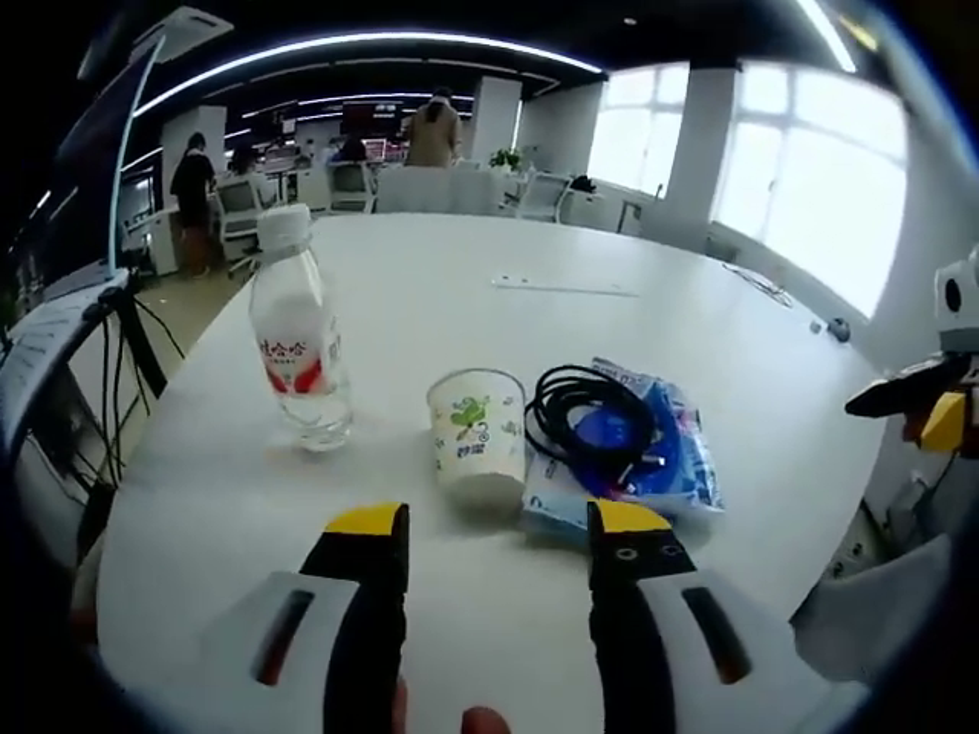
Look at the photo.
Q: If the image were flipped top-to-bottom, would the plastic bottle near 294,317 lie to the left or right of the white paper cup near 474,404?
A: left
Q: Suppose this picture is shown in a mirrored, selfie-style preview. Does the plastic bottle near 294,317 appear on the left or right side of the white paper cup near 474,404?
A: right
